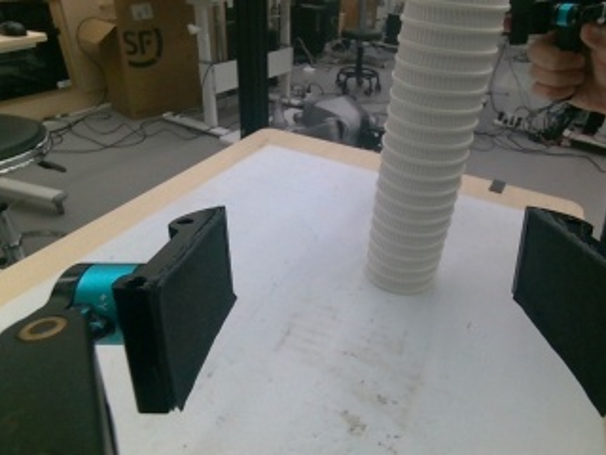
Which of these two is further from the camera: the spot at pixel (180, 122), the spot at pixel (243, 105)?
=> spot at pixel (180, 122)
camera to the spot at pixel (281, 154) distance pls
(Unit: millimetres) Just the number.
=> 704
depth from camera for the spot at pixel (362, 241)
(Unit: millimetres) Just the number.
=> 494
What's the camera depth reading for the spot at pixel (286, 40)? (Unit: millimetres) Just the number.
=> 2852
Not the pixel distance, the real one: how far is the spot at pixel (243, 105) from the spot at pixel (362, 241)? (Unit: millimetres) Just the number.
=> 1156
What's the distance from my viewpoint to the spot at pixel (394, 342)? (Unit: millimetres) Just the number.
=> 364
